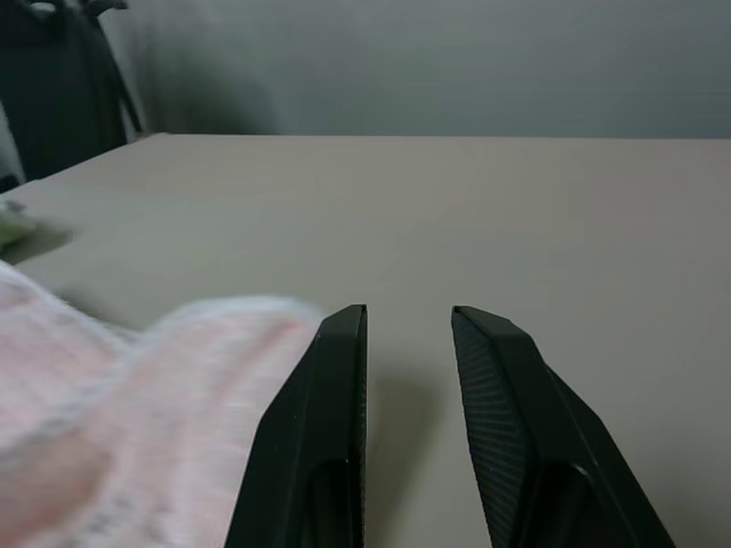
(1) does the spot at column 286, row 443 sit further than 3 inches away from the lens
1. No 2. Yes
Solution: 1
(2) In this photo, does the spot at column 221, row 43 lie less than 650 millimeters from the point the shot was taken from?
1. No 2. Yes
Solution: 1
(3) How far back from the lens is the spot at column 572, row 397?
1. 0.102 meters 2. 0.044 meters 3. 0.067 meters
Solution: 3
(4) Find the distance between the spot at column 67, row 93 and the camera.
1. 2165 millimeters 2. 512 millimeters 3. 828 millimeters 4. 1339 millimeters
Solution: 3
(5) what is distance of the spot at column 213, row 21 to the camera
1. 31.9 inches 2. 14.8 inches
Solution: 1
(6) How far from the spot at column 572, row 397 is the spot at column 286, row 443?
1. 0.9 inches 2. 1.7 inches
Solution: 2
